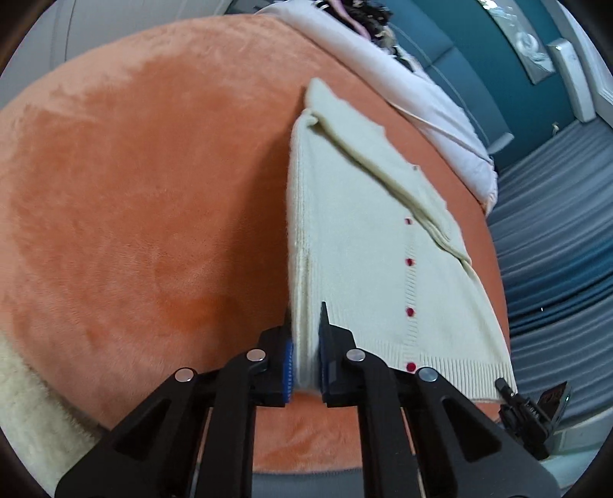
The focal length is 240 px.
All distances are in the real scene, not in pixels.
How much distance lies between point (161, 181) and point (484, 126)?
7.255 feet

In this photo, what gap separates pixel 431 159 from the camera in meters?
0.777

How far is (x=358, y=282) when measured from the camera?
235 mm

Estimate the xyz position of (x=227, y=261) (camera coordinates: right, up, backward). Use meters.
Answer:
(-0.060, -0.009, -0.173)

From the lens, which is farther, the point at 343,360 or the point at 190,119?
the point at 190,119

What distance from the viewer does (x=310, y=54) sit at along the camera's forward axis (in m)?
0.526

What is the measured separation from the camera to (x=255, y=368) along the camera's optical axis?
0.229 ft

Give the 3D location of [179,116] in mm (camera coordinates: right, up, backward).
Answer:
(-131, 138, -190)

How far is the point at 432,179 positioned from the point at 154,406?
2.602ft

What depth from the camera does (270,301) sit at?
18.3 centimetres

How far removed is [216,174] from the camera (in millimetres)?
196

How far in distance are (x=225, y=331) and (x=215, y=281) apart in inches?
1.46

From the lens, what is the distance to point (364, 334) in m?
0.212

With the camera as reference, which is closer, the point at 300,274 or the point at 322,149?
the point at 300,274

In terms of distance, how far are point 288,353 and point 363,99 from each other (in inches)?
27.95

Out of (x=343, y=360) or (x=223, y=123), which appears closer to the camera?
(x=343, y=360)

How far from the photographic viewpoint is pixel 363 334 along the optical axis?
211 mm

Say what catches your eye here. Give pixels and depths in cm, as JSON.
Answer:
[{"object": "white duvet", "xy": [383, 68], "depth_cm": 66.1}, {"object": "orange plush blanket", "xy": [153, 192], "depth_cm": 15.2}, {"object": "small cream knitted cardigan", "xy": [364, 245], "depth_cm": 26.3}]
